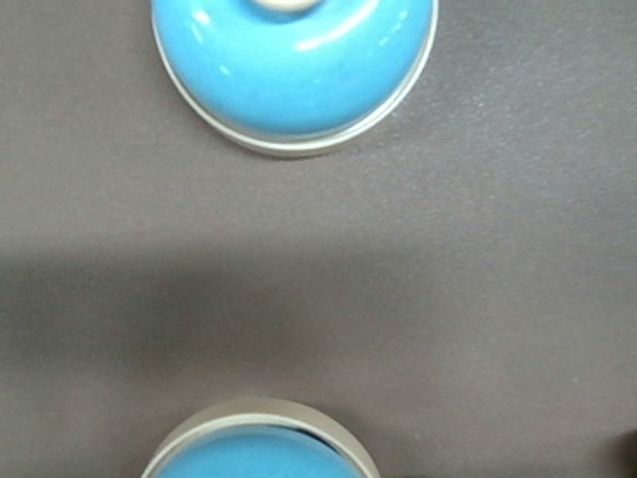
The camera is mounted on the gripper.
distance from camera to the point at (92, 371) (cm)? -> 16.2
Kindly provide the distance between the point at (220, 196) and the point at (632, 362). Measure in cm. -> 10.8
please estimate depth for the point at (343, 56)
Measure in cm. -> 13.0
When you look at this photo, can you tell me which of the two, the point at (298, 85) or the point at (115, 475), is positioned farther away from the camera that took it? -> point at (115, 475)
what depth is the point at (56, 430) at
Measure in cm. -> 16.2
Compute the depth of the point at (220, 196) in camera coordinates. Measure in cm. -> 16.1
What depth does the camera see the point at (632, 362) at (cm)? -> 16.3
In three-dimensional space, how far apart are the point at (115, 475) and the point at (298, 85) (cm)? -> 10.5
